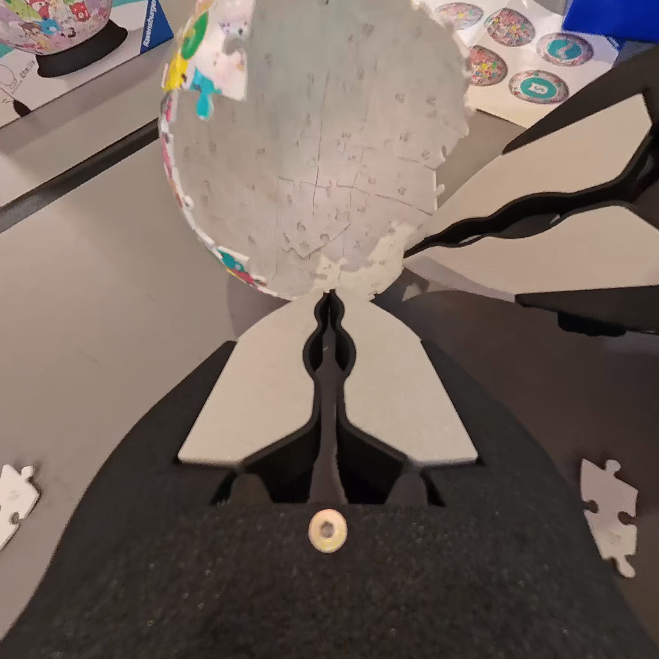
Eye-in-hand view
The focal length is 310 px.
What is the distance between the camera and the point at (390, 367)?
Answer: ~0.086 m
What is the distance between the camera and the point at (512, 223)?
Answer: ~0.128 m
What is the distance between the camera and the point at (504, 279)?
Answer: ~0.115 m
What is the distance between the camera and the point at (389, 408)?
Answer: ~0.075 m
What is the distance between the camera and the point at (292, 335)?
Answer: ~0.098 m
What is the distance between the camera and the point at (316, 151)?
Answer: ~0.139 m
